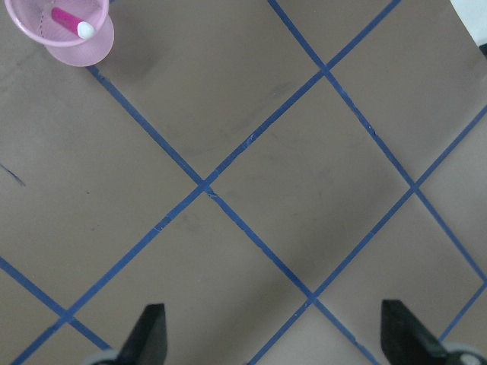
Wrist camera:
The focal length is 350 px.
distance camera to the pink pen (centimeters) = 32.7
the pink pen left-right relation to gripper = left
